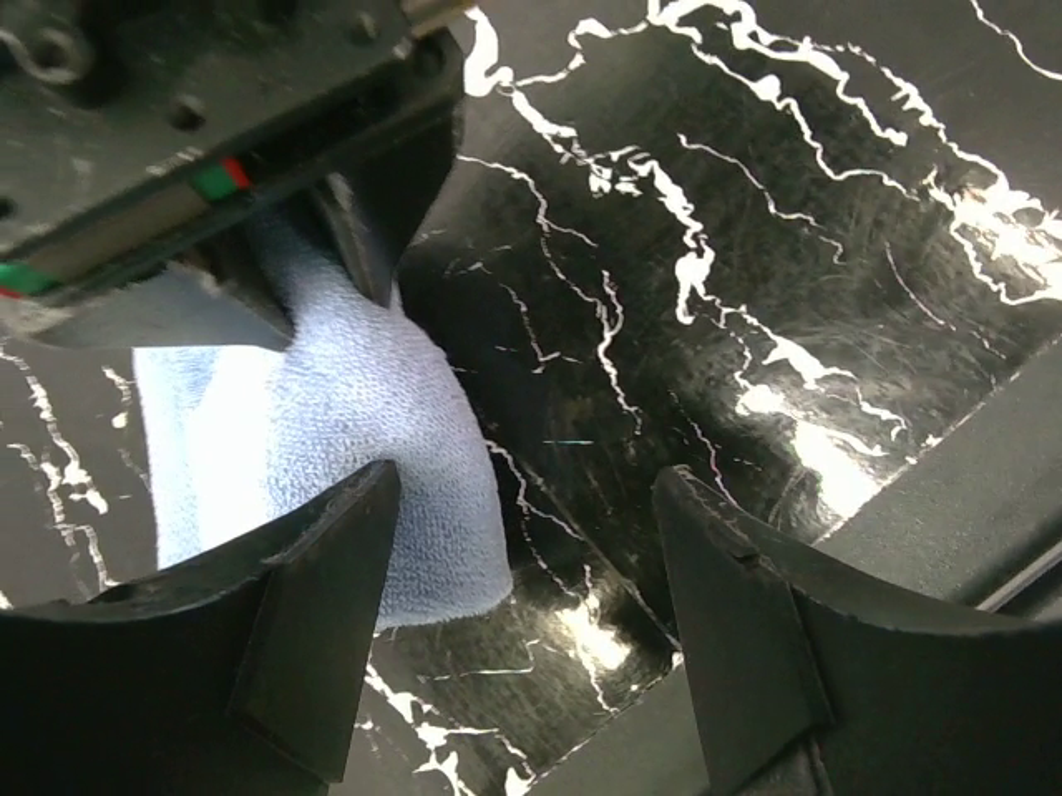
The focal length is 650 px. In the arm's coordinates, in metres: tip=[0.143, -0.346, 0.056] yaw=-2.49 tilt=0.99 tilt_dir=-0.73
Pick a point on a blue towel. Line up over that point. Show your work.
Blue towel: pixel (256, 430)
Where the gripper would land: (570, 483)
Error right in the picture ≈ -0.059 m
Error up in the picture ≈ 0.012 m
Picture right, in the arm's axes = (cos(yaw), sin(yaw)) = (cos(-2.49), sin(-2.49)) = (-0.795, -0.606)
Picture up, in the arm's axes = (-sin(yaw), cos(yaw)) = (0.606, -0.795)
Move = error right · picture right + error up · picture up = -0.059 · (-0.795, -0.606) + 0.012 · (0.606, -0.795) = (0.054, 0.026) m
Goal = tip + move = (0.143, -0.346) + (0.054, 0.026) = (0.197, -0.320) m
Length of the move = √(0.054² + 0.026²) = 0.060 m
Lined up already (within 0.02 m)? 0.060 ≥ 0.02, so no
